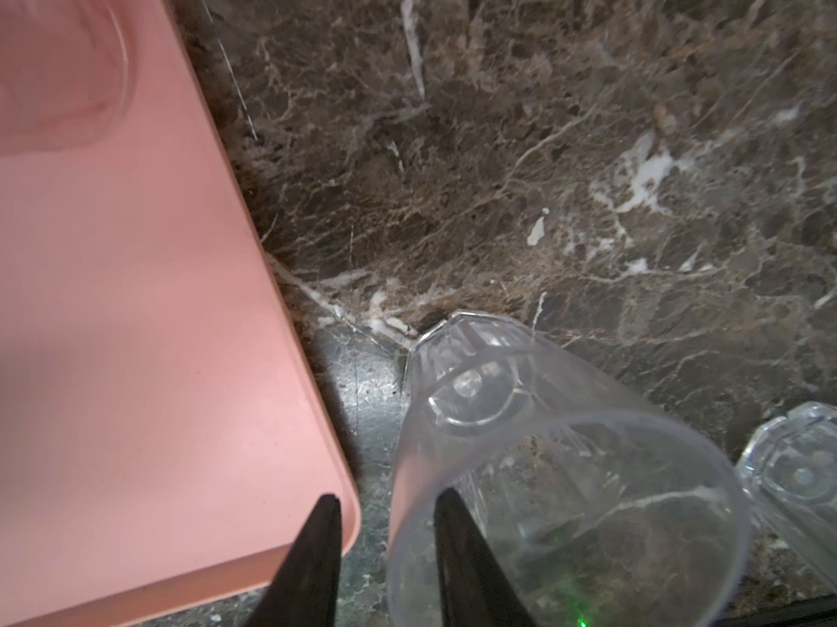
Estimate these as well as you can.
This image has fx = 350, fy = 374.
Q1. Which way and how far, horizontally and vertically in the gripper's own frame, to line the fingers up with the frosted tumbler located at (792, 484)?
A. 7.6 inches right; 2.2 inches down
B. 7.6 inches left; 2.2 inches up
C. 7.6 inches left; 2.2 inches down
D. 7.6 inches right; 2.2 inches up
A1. A

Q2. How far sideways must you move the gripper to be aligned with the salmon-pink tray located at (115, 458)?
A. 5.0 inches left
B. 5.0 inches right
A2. A

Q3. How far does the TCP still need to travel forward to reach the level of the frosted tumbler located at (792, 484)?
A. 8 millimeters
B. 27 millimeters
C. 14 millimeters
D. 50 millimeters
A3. D

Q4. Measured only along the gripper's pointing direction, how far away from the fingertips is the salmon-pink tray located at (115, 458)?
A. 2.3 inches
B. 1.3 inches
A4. A

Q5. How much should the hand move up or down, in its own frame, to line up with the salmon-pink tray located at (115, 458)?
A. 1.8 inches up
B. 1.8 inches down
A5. B

